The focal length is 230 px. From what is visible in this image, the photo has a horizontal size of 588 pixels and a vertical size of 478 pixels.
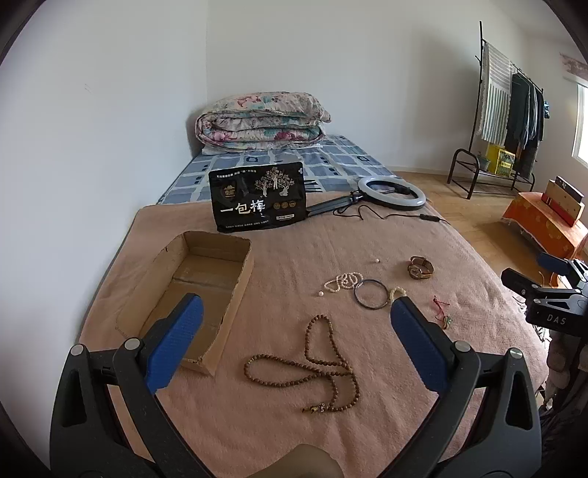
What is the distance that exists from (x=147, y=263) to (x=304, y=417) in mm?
454

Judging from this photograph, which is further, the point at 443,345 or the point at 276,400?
the point at 276,400

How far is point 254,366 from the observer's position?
11.60 inches

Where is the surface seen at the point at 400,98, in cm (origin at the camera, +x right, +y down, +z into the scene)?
(90.4, -117.8, 149.5)

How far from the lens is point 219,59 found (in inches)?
46.45

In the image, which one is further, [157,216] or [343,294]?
[157,216]

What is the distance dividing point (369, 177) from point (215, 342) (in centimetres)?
77.9

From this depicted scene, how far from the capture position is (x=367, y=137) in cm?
169.2

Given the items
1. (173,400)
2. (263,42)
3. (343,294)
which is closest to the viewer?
(173,400)

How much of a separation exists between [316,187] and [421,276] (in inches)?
19.85

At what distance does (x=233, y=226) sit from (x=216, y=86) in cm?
136.3

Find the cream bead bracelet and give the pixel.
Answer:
(397, 293)

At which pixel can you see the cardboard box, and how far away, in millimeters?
(206, 294), 392 millimeters

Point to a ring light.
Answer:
(391, 193)

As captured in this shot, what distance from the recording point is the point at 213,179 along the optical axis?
50.7 cm

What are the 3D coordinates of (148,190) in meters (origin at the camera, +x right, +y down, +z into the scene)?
(-0.515, -0.167, 0.673)

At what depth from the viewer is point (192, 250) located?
1.554 ft

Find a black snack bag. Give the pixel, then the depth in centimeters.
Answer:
[259,196], 55.3 centimeters

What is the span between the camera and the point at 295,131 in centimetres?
117.8

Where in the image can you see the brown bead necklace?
(324, 361)

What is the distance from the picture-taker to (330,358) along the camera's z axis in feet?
1.00

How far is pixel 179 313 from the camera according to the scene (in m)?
0.09
